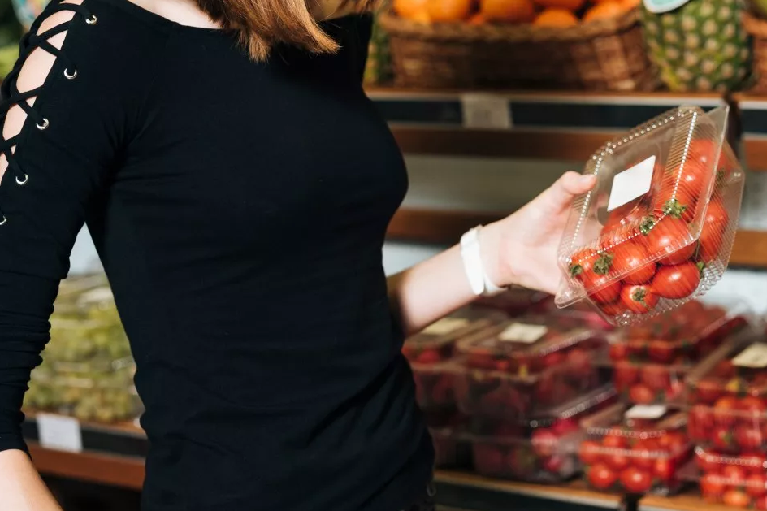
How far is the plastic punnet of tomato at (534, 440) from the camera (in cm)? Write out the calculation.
Edge pixels: (470, 446), (617, 399)
Physical span: about 29.3 cm
Span in pixels = sqrt((617 - 470)^2 + (446 - 399)^2) = 154 px
Focal length: about 1260 px
Depth = focal length * physical span / span in pixels = 1260 * 29.3 / 154 = 239.7 cm
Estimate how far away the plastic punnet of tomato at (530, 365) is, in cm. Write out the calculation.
Edge pixels: (452, 371), (599, 371)
Physical span: about 28.8 cm
Span in pixels = 599 - 452 = 147 px
Depth = focal length * physical span / span in pixels = 1260 * 28.8 / 147 = 246.9 cm
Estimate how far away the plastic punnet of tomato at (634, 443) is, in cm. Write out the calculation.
Edge pixels: (578, 450), (692, 450)
Physical span: about 20.6 cm
Span in pixels = 692 - 578 = 114 px
Depth = focal length * physical span / span in pixels = 1260 * 20.6 / 114 = 227.7 cm
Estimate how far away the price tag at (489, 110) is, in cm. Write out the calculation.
Edge pixels: (461, 110), (511, 111)
Physical span: about 9.5 cm
Span in pixels = sqrt((511 - 461)^2 + (111 - 110)^2) = 50 px
Depth = focal length * physical span / span in pixels = 1260 * 9.5 / 50 = 239.4 cm
